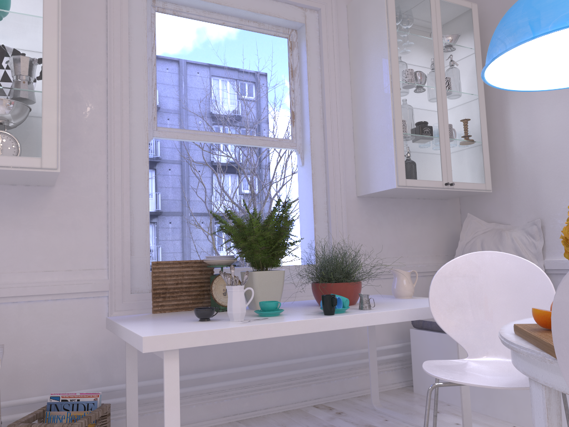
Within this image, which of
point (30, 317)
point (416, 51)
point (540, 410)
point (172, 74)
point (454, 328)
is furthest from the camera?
point (416, 51)

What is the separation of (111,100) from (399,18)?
179cm

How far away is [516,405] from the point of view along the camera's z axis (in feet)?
7.87

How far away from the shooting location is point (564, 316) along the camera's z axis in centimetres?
86

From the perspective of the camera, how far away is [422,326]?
299 centimetres

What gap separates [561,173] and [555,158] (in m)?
0.10

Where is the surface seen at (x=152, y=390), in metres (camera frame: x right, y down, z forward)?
(-0.67, 0.90, 2.50)

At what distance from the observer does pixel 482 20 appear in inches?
138

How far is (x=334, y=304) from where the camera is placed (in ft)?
6.24

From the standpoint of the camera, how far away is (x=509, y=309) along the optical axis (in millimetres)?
1847

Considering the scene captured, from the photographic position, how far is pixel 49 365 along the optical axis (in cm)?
229

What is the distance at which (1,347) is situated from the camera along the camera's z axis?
196 centimetres

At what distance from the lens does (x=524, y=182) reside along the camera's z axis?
320 centimetres

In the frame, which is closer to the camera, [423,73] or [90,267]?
[90,267]

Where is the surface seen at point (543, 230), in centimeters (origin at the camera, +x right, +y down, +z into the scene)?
(162, 11, 308)

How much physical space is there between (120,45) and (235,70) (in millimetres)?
733

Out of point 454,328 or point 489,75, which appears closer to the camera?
point 489,75

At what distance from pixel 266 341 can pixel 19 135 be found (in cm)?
165

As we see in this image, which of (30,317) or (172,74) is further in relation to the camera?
(172,74)

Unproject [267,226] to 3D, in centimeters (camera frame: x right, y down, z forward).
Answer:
(-7, 6, 218)

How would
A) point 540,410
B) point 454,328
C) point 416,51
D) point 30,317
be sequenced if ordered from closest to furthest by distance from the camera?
point 540,410, point 454,328, point 30,317, point 416,51

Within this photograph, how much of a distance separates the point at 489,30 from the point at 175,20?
7.08ft

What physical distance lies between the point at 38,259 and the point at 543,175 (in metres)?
2.92
